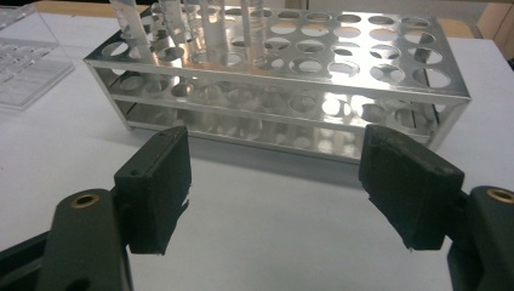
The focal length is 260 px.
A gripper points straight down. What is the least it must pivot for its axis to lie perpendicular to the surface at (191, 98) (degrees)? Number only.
50
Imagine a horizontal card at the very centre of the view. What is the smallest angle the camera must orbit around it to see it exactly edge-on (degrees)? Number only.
49
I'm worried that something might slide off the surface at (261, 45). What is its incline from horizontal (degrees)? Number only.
1
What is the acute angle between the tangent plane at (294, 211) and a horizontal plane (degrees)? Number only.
0
